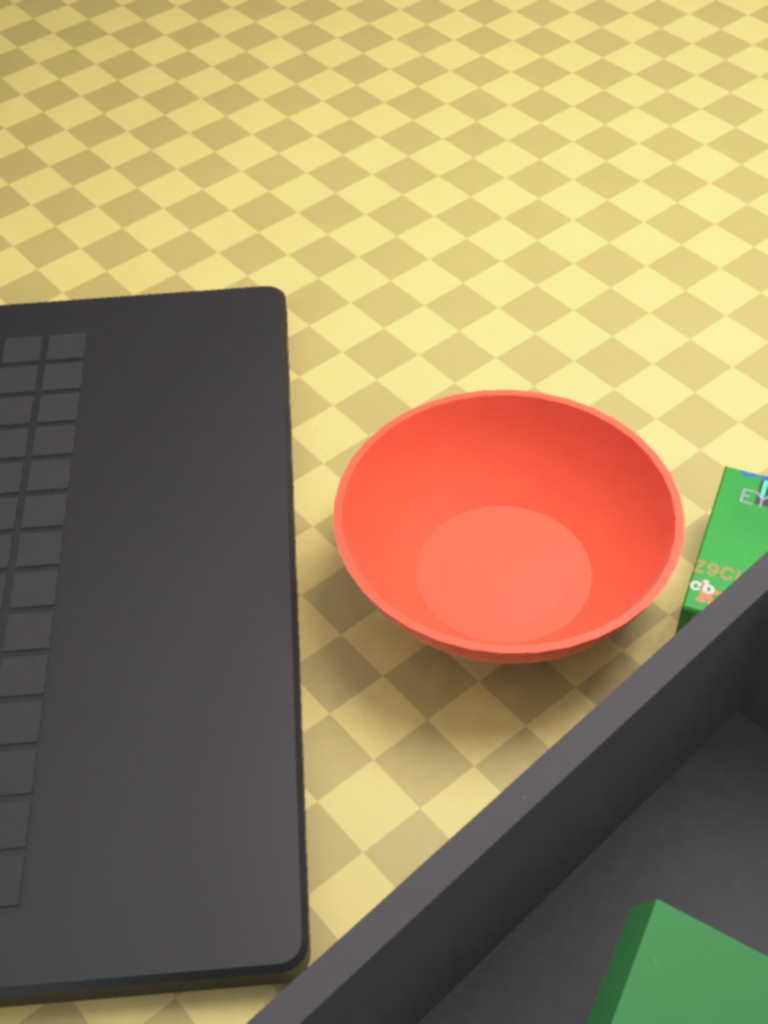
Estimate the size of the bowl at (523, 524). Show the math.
Real size ≈ 12.1 cm
Edge pixels: (335, 532), (684, 519)
Apparent size = sqrt((684 - 335)^2 + (532 - 519)^2) = 349 px
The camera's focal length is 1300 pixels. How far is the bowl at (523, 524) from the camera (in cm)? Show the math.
Distance = focal length * real size / apparent size = 1300 * 12.1 / 349 = 45.1 cm
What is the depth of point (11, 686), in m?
0.44
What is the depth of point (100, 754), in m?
0.43
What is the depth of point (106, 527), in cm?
49.1
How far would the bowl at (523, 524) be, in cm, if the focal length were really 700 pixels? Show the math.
Distance = focal length * real size / apparent size = 700 * 12.1 / 349 = 24.3 cm
